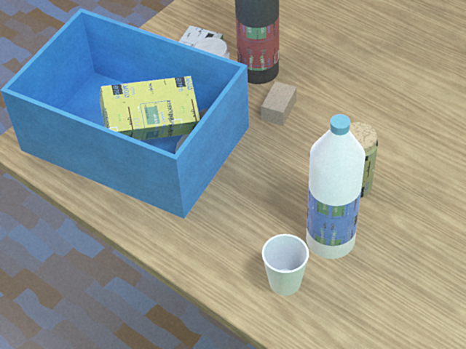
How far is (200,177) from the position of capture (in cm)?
161.8

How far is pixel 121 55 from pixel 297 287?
627 millimetres

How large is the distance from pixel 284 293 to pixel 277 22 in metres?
0.57

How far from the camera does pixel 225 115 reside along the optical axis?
5.322 feet

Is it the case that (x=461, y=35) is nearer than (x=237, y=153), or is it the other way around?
(x=237, y=153)

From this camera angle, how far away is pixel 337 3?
6.557 ft

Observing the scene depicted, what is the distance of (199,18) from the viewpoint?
1983 mm

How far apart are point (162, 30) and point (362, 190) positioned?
2.094 feet

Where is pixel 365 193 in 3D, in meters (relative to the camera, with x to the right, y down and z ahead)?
(0.248, 0.036, 1.623)

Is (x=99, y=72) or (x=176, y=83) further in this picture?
(x=99, y=72)

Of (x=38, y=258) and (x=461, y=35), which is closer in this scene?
(x=461, y=35)

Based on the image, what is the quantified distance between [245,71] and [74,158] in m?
0.37

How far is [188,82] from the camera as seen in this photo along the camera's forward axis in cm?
165.5

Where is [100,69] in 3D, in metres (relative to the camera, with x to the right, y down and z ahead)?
(-0.284, -0.225, 1.859)

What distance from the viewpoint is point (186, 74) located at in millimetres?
1727

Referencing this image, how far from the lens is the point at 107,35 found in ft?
5.78

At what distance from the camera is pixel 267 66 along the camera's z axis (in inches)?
71.07
